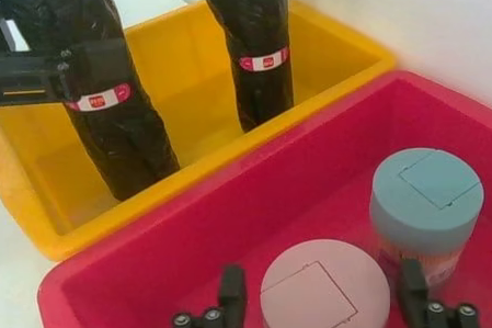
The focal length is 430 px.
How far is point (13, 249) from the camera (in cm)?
28.1
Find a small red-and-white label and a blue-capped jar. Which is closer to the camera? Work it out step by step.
Small red-and-white label: at (100, 97), depth ≈ 23.5 cm
Blue-capped jar: at (424, 198), depth ≈ 19.1 cm
Depths: 19.1 < 23.5
Closer: blue-capped jar
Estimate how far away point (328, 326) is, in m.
0.153
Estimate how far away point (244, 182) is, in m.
0.233
